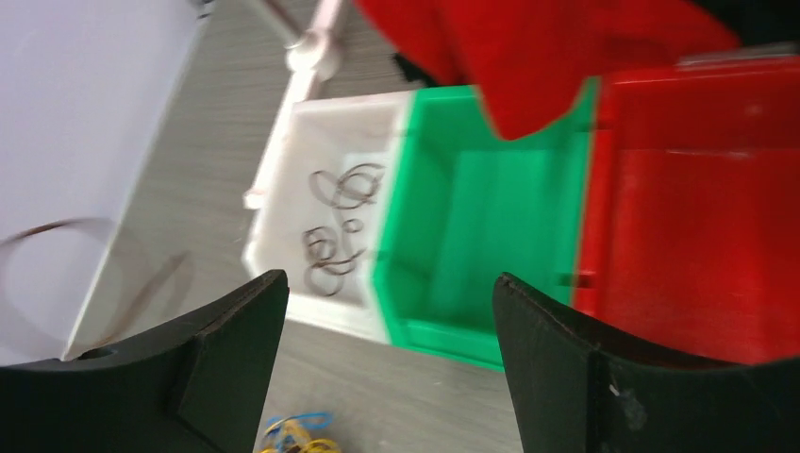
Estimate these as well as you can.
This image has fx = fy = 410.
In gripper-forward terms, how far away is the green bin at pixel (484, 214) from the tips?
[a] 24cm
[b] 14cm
b
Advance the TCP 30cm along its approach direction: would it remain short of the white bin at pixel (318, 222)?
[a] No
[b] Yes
a
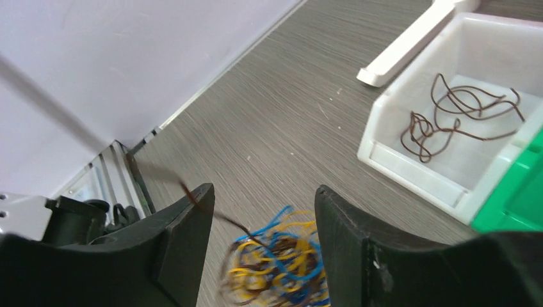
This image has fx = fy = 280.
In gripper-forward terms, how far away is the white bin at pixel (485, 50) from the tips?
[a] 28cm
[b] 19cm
b
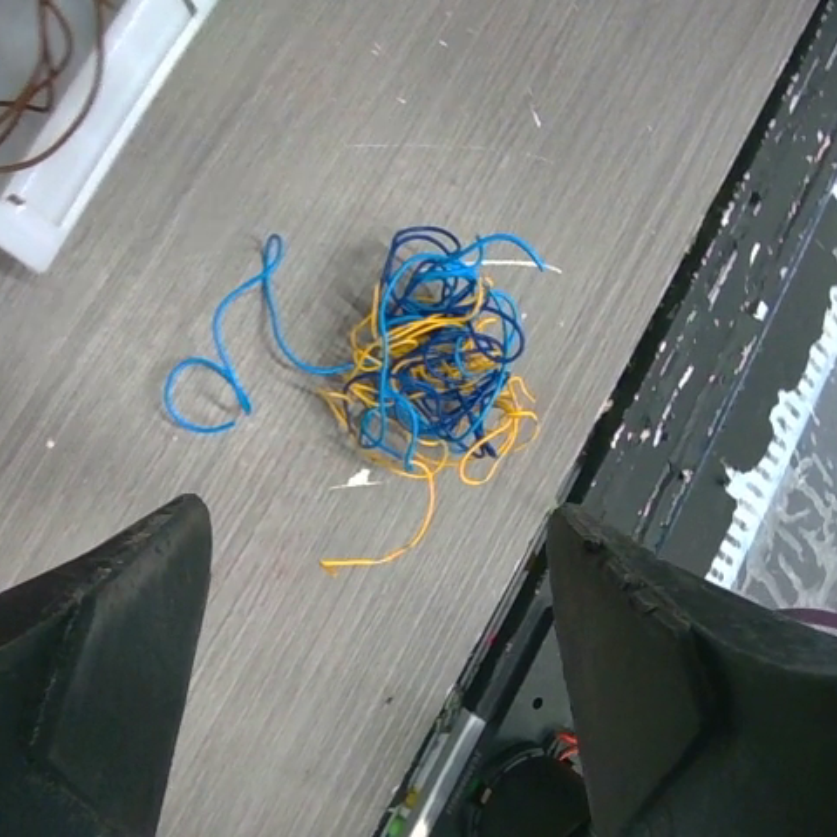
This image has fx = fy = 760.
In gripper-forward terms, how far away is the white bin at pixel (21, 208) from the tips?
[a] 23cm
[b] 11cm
b
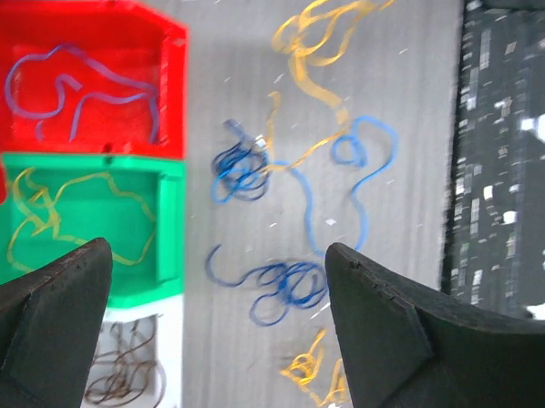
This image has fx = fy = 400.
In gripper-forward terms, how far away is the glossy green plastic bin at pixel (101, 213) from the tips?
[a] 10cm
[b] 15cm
b
